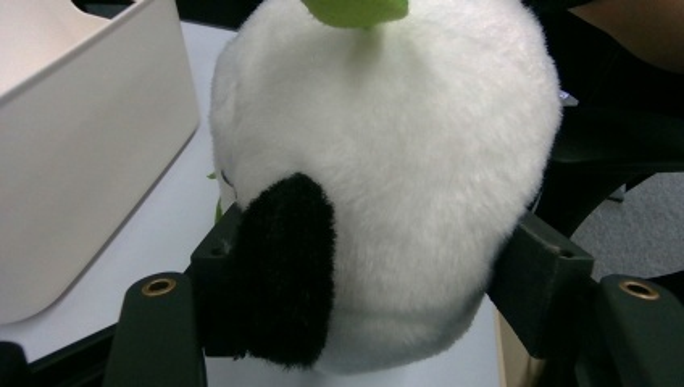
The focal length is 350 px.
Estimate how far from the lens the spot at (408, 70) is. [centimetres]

7.1 centimetres

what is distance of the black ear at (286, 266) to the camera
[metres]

0.064 metres

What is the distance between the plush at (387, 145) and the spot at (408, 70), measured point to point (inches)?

0.6 inches

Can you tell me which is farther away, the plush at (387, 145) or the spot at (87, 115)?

the spot at (87, 115)

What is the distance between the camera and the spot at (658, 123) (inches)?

16.2 inches

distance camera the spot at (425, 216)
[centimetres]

7.2 centimetres

